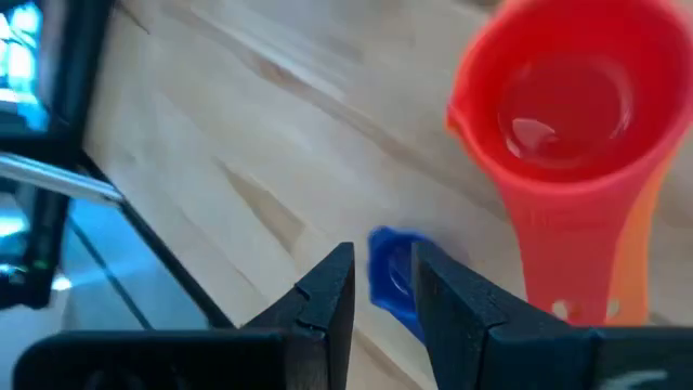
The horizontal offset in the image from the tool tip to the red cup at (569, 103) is 4 inches to the right.
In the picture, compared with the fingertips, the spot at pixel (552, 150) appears higher.
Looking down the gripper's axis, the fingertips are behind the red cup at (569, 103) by 3 inches.
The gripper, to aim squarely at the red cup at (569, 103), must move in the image up.
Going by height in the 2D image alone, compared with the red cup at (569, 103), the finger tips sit lower.
